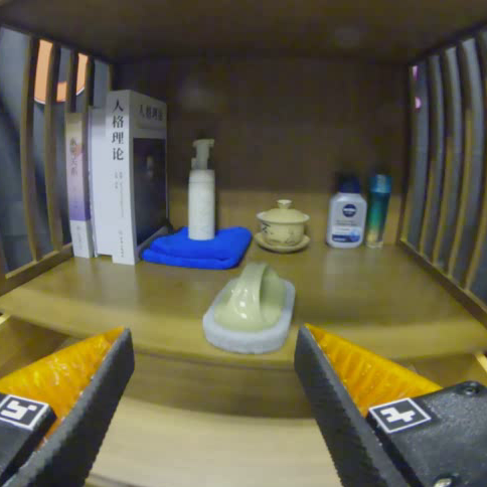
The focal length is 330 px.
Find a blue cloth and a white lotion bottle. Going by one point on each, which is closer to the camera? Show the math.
Blue cloth: at (216, 253), depth ≈ 44.2 cm
White lotion bottle: at (202, 174), depth ≈ 52.2 cm
Depths: 44.2 < 52.2
Answer: blue cloth
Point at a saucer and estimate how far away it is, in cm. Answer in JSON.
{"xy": [283, 250], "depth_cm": 48.7}
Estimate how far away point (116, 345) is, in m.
0.12
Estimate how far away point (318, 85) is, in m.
0.50
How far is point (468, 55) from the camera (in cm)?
25.6
